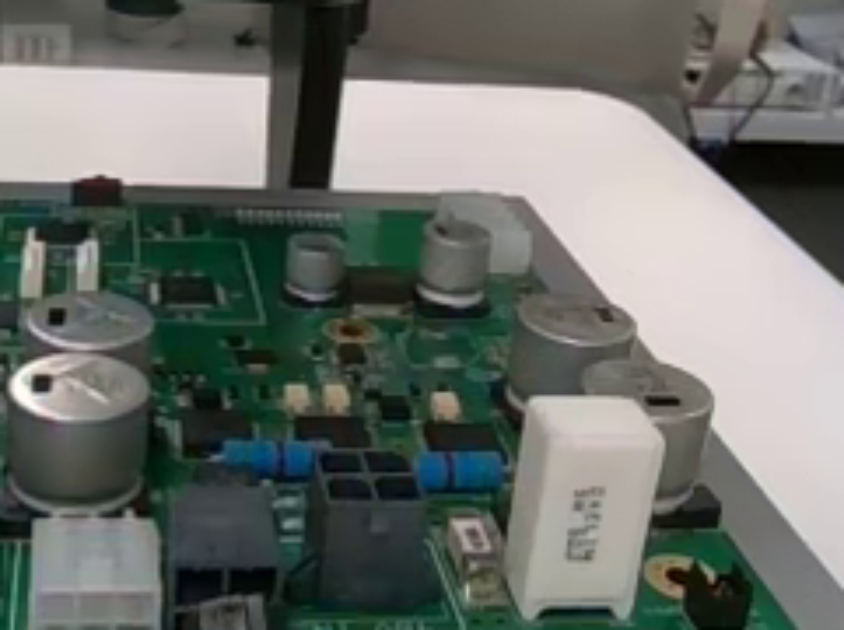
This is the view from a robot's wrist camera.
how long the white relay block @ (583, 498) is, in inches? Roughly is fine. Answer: 1 inch
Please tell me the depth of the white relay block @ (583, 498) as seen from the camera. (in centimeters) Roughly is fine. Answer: 16 centimeters
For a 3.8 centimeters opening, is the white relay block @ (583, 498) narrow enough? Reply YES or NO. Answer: YES
